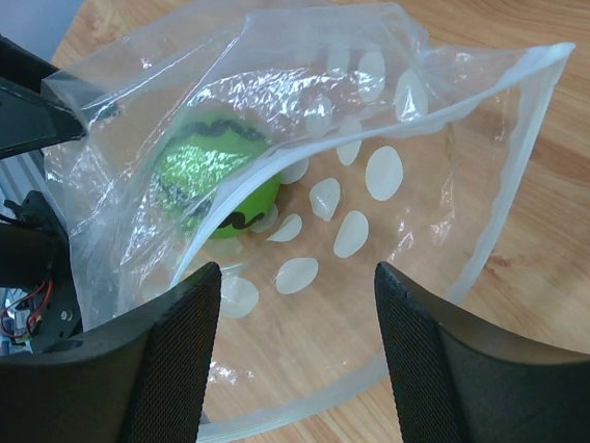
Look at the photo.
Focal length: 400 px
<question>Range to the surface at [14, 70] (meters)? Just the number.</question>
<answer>0.245</answer>
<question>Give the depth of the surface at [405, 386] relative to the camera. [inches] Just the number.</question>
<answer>4.3</answer>
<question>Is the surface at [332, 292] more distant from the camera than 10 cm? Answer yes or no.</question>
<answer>Yes.</answer>
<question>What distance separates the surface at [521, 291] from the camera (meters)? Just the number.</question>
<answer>0.199</answer>
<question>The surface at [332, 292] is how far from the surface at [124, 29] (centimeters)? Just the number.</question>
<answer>40.4</answer>
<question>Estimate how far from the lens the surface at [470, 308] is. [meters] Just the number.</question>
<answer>0.210</answer>
